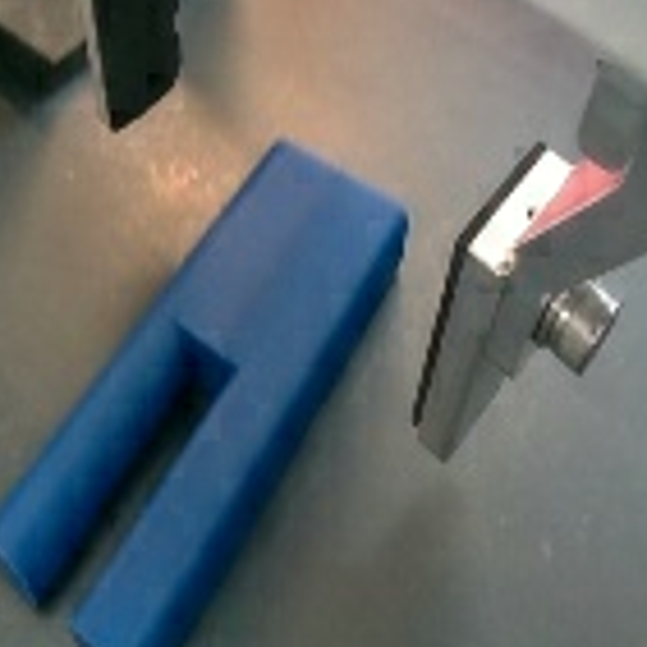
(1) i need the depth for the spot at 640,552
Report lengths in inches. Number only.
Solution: 5.8
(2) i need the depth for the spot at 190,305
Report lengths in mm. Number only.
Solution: 152
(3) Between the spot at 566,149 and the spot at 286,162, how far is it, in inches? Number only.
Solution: 3.2
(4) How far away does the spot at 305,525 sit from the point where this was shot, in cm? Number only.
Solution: 14.5
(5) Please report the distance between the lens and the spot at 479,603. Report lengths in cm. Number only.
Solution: 14.0
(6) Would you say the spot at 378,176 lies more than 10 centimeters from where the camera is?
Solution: yep
